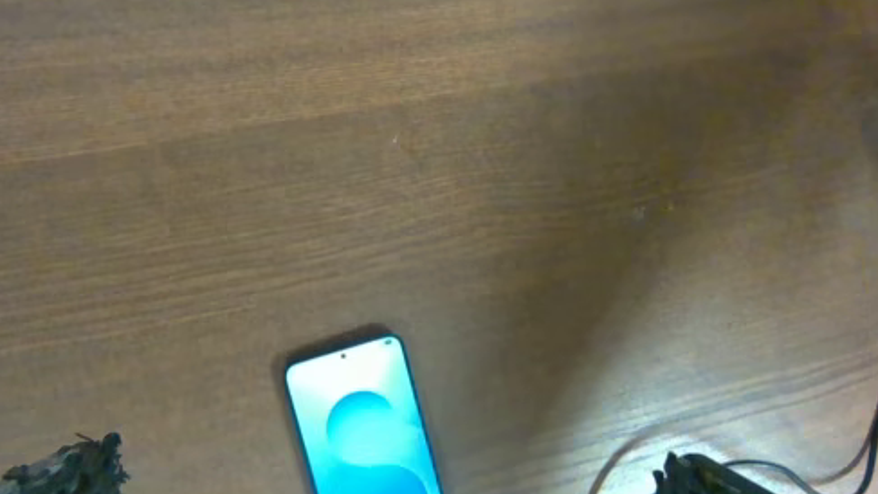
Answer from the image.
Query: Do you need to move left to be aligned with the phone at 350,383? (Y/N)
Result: Y.
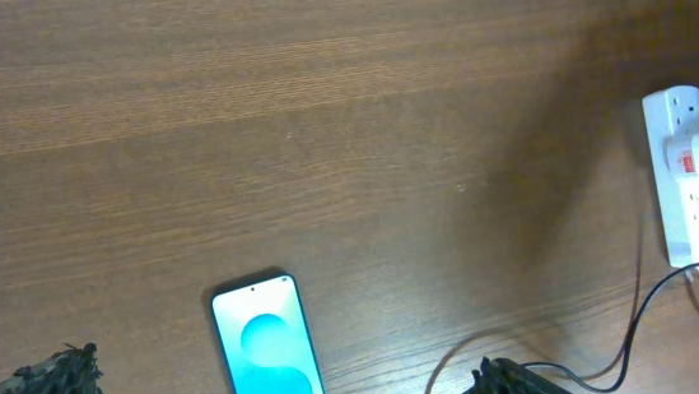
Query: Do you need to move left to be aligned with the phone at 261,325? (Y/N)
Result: Y.
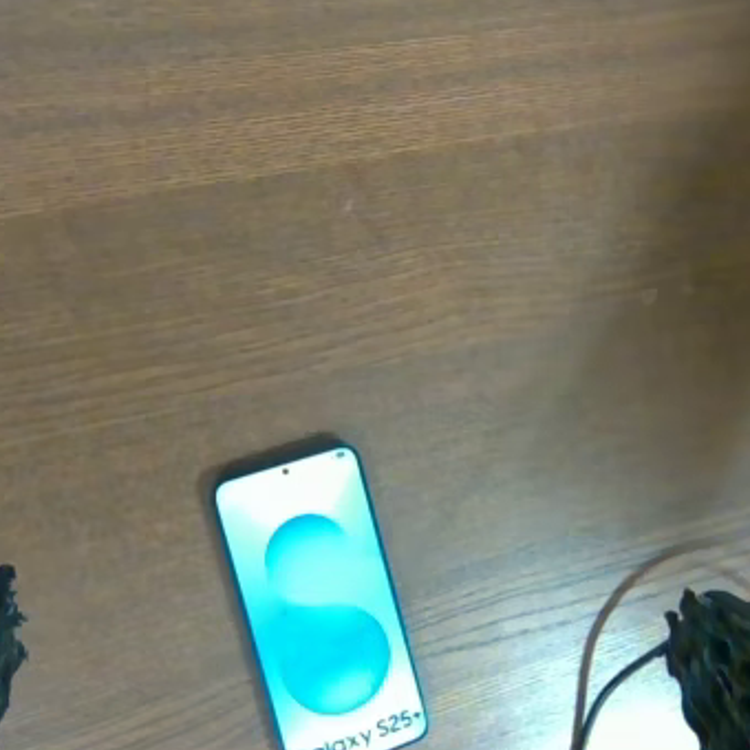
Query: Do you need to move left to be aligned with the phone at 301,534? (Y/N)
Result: Y.
